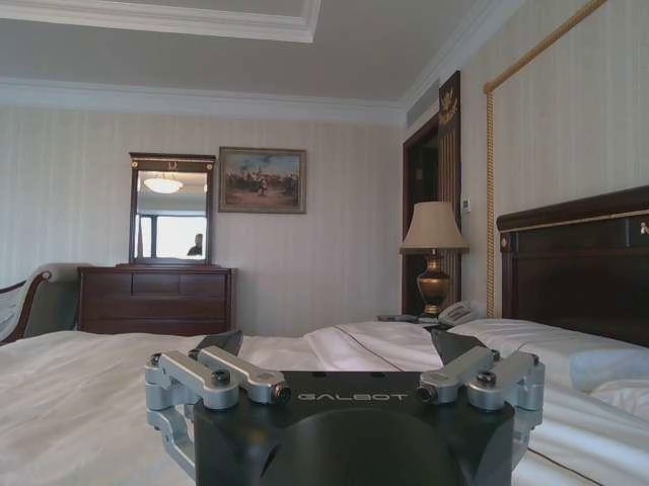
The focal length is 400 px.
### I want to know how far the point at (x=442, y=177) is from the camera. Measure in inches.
Roughly 113.1 inches.

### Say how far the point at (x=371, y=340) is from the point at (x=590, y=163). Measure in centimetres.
Roughly 117.7 centimetres.

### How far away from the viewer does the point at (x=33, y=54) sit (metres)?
Roughly 2.909 metres.

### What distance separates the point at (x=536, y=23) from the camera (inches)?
Roughly 75.6 inches.

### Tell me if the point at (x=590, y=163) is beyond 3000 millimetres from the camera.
No.

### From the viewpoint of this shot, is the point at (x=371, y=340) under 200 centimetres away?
Yes.

